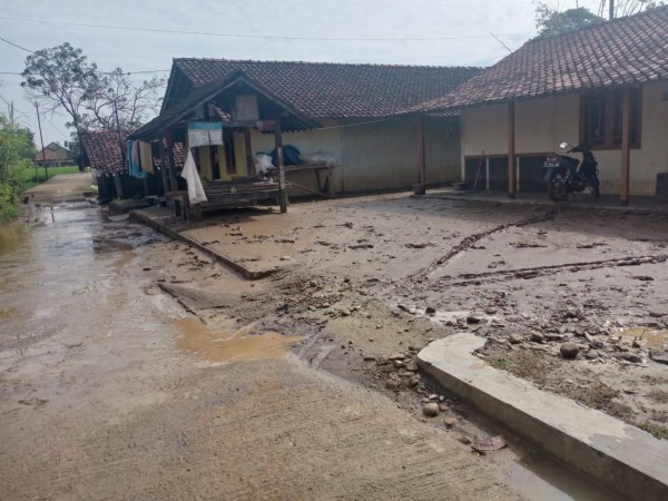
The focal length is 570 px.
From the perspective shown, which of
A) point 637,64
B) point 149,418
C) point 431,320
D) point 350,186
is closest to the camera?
point 149,418

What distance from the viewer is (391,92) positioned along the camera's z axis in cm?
2283

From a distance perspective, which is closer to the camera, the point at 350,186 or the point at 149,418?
the point at 149,418

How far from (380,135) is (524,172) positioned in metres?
7.20

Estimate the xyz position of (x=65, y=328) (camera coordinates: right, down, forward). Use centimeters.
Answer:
(-304, 89, 643)

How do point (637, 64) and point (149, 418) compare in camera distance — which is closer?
point (149, 418)

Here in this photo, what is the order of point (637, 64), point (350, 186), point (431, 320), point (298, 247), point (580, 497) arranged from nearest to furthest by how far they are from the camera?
point (580, 497) → point (431, 320) → point (298, 247) → point (637, 64) → point (350, 186)

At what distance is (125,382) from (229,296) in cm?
266

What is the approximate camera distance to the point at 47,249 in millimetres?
13336

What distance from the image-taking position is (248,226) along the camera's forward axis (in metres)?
13.2

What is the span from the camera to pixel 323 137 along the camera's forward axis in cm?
2047

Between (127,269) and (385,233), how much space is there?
15.5ft

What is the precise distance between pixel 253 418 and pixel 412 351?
57.8 inches

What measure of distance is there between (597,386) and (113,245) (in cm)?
1199

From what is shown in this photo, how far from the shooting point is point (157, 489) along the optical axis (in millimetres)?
3041

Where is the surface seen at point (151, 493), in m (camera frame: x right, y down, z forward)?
(-0.96, 1.29, 3.00)

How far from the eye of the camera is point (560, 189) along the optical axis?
12758 mm

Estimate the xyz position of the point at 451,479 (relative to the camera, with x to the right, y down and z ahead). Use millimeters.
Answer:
(618, 1203, 2988)

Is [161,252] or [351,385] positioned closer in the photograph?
[351,385]

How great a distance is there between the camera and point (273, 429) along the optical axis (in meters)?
3.61

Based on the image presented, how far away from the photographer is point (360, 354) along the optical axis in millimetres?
4750

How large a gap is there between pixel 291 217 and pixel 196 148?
14.0ft

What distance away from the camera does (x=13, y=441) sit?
3715 millimetres
